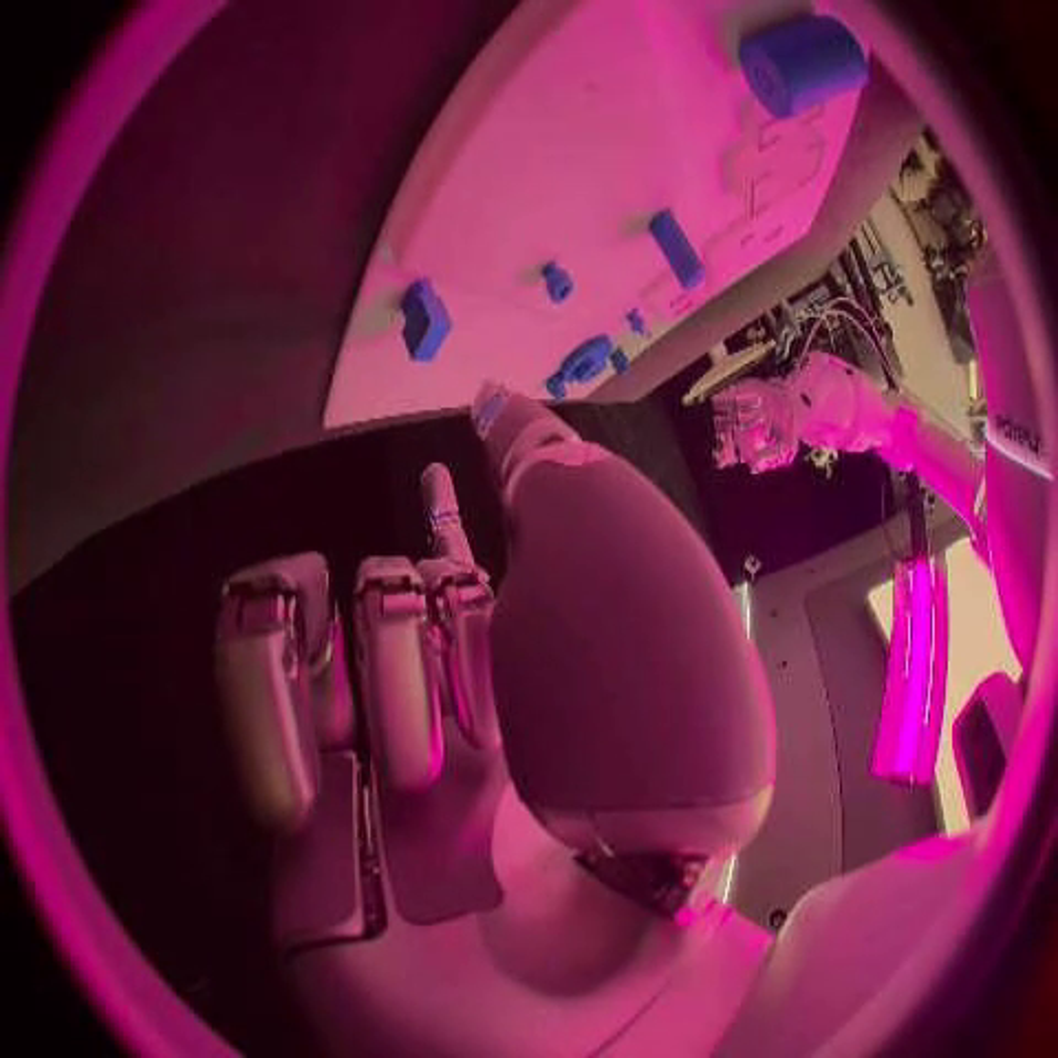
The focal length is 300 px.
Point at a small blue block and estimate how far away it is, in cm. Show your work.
Position in the image: (424, 320)
Opposite edges: (413, 283), (434, 355)
Span in the image = sqrt((434 - 413)^2 + (355 - 283)^2) = 75 px
True span: about 3.0 cm
Depth = focal length * true span / span in the image = 300 * 3.0 / 75 = 12.0 cm
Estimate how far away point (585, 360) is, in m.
0.280
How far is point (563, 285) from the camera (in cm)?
12.8
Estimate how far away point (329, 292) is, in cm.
9.8
